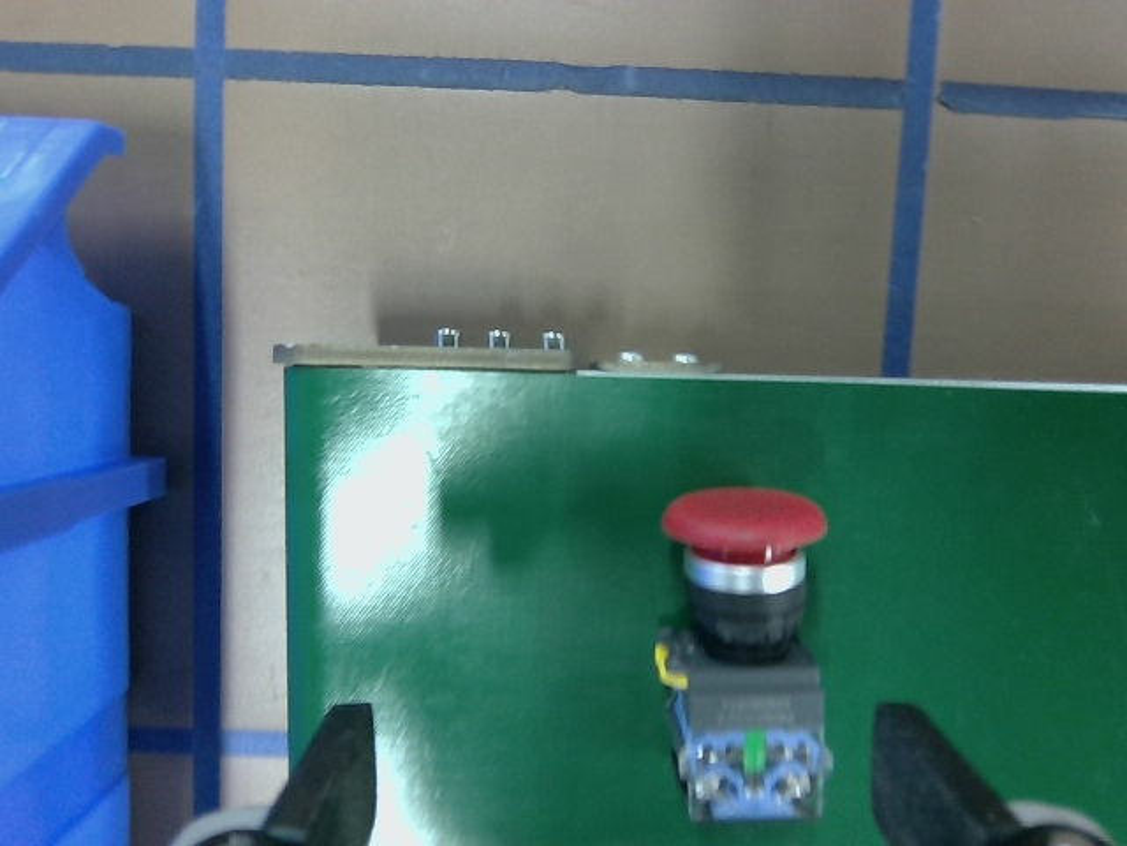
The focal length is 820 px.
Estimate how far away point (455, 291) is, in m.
0.284
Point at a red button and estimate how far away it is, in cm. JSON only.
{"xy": [733, 524], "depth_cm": 21.4}
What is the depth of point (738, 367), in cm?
28.6
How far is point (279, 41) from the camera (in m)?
0.275
